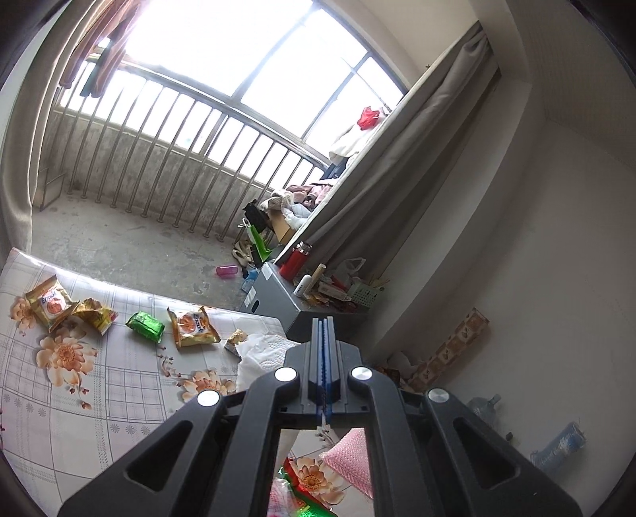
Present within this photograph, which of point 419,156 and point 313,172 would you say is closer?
point 419,156

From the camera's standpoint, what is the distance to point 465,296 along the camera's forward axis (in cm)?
159.9

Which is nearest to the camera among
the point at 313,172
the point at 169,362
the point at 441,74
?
the point at 169,362

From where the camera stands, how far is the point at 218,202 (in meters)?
1.879

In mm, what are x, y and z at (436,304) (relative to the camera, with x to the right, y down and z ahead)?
(845, 262, 1581)

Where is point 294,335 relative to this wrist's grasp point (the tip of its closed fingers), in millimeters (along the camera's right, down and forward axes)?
(-101, 265, 919)

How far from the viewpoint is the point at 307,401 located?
2.82 inches

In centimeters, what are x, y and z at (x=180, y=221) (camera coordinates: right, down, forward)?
(-114.8, -38.6, 178.9)

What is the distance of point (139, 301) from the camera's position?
16.70 inches

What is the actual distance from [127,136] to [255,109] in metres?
1.081

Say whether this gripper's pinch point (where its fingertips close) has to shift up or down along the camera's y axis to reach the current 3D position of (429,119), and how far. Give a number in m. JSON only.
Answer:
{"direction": "up", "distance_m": 0.777}

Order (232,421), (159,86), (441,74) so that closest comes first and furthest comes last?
(232,421) < (441,74) < (159,86)

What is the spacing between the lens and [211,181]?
1.743 m

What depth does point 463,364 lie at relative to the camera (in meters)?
1.478

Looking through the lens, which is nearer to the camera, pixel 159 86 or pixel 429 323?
pixel 159 86

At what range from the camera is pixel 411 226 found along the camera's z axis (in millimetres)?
1409

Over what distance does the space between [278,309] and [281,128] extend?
5.225 ft

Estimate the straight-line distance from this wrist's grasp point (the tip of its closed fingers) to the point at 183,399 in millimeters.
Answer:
347

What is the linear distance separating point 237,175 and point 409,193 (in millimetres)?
1330

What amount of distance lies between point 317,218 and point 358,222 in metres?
0.275

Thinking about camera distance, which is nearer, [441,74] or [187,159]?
[441,74]

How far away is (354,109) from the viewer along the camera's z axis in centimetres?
195.4

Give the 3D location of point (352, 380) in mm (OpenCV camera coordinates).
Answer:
(12, 38, 76)

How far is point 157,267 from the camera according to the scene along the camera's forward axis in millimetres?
1246

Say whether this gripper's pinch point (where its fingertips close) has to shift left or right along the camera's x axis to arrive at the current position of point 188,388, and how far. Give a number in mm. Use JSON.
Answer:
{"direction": "left", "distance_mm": 225}

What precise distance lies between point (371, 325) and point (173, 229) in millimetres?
1641

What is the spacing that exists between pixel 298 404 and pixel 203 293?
1421 millimetres
